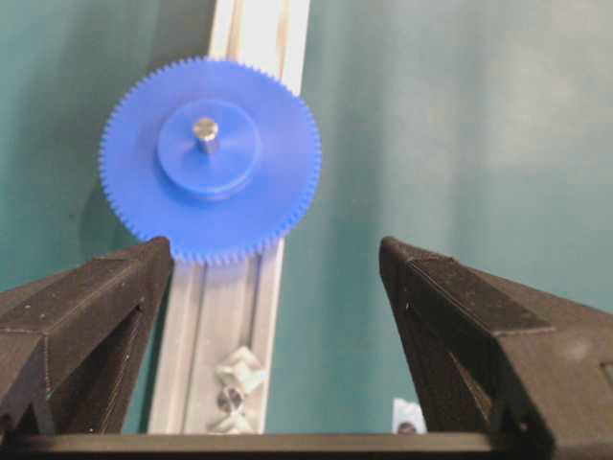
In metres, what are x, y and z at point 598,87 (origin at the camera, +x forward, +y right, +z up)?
(0.412, 0.206, 0.094)

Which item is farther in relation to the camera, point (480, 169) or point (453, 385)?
point (480, 169)

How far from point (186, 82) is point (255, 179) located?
68 millimetres

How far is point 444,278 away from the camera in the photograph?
0.123 meters

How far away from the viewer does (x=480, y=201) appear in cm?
37.4

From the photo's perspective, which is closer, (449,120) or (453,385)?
(453,385)

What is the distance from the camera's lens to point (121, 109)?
336 mm

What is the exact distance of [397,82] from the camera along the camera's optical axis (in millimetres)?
408

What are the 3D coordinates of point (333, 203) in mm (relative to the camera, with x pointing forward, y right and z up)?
(370, 23, 14)

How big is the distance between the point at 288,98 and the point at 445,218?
4.69 inches

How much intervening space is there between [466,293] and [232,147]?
0.220 m

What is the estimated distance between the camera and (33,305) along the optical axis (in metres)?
0.111

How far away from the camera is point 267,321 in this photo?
0.333m

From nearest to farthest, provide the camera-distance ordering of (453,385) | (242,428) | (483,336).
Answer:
(483,336)
(453,385)
(242,428)

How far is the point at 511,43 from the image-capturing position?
0.424 m

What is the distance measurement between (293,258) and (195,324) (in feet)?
0.220

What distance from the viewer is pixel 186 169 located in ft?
1.022

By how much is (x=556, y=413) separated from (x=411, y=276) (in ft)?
0.174

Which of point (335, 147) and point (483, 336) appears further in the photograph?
point (335, 147)

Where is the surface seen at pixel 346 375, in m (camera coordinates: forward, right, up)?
(0.327, 0.027, -0.080)

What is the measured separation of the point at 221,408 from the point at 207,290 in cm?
6.4

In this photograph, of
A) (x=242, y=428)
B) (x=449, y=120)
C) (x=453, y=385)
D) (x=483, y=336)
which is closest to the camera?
(x=483, y=336)

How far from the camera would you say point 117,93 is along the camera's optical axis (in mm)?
398
